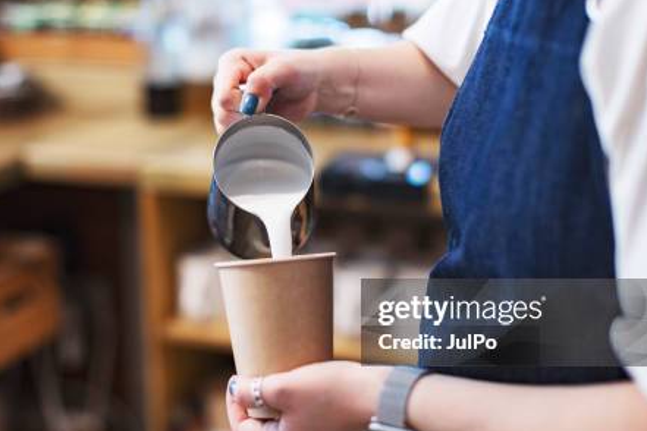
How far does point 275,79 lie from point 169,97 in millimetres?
1235

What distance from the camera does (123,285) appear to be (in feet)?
8.28

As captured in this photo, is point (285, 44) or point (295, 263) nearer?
point (295, 263)

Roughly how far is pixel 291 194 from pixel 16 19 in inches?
63.7

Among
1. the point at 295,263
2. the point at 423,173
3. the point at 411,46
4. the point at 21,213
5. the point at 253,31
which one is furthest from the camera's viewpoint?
the point at 21,213

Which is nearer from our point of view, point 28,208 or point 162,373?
point 162,373

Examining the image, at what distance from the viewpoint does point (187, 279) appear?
1.92 metres

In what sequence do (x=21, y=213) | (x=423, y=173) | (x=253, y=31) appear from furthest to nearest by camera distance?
1. (x=21, y=213)
2. (x=253, y=31)
3. (x=423, y=173)

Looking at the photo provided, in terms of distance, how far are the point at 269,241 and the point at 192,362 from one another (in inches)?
45.7

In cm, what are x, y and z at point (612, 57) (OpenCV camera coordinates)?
(18, -10, 66)

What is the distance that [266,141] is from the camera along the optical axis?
37.3 inches

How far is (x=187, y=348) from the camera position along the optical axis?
2.05 meters

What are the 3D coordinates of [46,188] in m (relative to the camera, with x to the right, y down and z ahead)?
(-0.66, -0.07, 2.49)

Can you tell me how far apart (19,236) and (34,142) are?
1.21 feet

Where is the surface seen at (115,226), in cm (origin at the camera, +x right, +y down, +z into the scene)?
(-50, 3, 249)

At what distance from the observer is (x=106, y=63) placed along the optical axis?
2.33m

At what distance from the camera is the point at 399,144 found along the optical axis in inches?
73.6

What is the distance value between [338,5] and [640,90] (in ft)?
5.19

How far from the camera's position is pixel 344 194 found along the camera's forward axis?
1767 millimetres

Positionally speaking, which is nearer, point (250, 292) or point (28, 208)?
point (250, 292)

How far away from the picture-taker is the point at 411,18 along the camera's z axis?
1.94 meters

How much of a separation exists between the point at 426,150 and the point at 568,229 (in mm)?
1194

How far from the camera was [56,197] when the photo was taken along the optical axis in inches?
98.3
